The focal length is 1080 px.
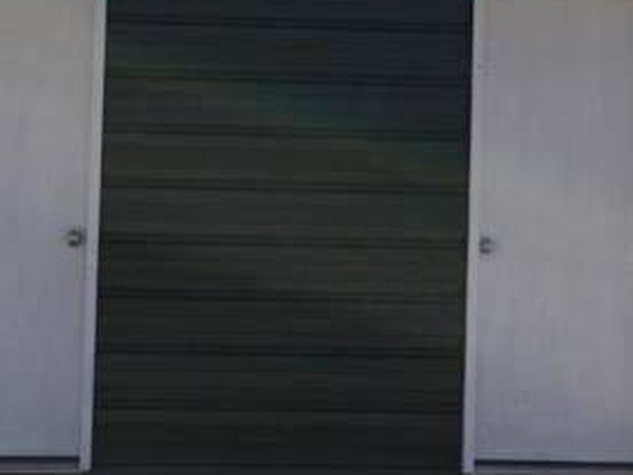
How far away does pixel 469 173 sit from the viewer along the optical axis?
4619 millimetres

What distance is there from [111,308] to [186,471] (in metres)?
0.76

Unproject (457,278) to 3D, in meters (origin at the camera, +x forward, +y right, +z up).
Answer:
(4.63, 0.60, -0.17)

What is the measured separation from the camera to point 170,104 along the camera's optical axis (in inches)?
178

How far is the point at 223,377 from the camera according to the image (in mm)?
4583

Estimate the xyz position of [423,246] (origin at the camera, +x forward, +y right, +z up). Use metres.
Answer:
(4.62, 0.45, -0.04)

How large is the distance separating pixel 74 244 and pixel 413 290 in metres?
1.45

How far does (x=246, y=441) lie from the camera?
15.1 ft

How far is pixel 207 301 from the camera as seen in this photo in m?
4.56

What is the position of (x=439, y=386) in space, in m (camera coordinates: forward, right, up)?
(4.64, 0.52, -0.63)

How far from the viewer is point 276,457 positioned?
4.61 metres

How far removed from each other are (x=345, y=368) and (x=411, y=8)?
61.5 inches

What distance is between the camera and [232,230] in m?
4.57

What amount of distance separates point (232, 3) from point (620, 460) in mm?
2579

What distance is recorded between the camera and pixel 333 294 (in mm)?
4609

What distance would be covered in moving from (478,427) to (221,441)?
3.64 feet

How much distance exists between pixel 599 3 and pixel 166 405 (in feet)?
8.35

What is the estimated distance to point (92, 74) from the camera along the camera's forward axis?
4.49 m
